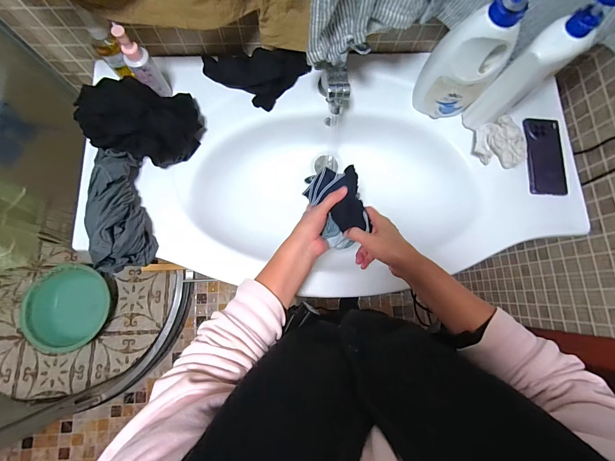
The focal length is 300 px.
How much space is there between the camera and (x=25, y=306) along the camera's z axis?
1308mm

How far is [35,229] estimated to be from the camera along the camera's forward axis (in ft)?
1.669

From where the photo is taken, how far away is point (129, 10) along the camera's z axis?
0.489m

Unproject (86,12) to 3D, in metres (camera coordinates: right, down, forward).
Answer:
(-0.361, -0.356, 0.492)

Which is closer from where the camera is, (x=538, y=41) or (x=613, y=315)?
(x=538, y=41)

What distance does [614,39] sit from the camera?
1.584 ft

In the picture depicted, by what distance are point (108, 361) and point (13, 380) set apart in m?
0.419

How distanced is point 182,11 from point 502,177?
0.666 metres

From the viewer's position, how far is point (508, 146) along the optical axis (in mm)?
600

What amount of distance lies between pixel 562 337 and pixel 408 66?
0.827 m

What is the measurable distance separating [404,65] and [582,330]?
0.789m

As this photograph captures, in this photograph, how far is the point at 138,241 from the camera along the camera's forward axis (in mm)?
520

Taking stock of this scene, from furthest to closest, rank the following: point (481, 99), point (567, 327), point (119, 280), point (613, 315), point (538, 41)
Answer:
point (119, 280) > point (567, 327) > point (613, 315) > point (481, 99) > point (538, 41)

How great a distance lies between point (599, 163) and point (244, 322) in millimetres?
866

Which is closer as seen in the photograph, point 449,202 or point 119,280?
point 449,202

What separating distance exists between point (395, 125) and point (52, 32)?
0.718m

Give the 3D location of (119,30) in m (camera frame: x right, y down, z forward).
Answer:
(-0.301, -0.321, 0.483)

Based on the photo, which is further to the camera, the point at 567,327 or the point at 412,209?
the point at 567,327

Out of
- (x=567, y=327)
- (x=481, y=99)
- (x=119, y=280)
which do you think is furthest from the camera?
(x=119, y=280)

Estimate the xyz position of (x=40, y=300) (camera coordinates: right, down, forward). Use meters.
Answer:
(-1.183, 0.312, 1.332)

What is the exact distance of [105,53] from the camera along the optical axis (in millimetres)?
565

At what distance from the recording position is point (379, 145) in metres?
0.687

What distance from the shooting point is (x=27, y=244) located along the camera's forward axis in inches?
18.51
